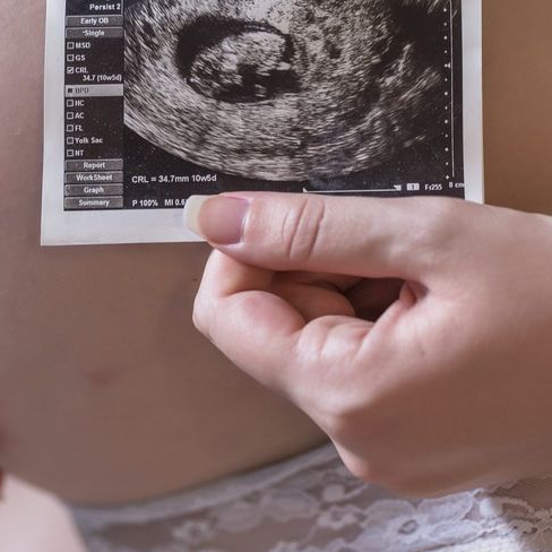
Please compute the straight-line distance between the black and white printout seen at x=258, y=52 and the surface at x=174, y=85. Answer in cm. about 2.4 centimetres
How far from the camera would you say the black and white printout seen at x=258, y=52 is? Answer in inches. about 13.7 inches
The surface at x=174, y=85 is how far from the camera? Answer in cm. about 35.3 centimetres
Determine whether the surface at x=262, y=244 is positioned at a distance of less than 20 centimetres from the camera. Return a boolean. false
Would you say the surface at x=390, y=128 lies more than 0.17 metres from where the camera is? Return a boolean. true
